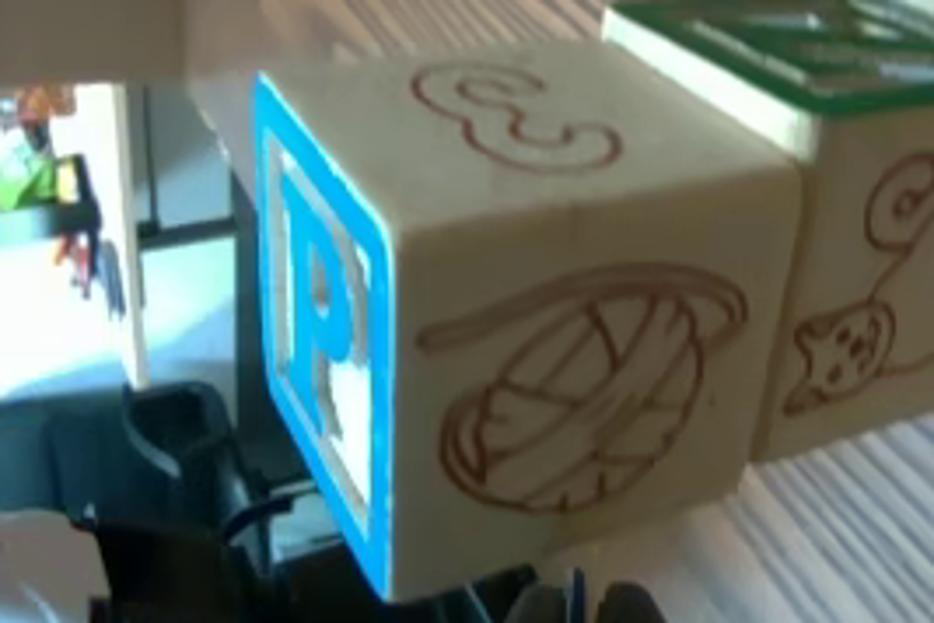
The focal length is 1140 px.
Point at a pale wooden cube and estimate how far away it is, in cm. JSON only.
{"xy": [533, 222], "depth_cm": 6.7}
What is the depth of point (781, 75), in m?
0.085
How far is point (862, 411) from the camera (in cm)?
9.2
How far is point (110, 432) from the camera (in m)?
2.659
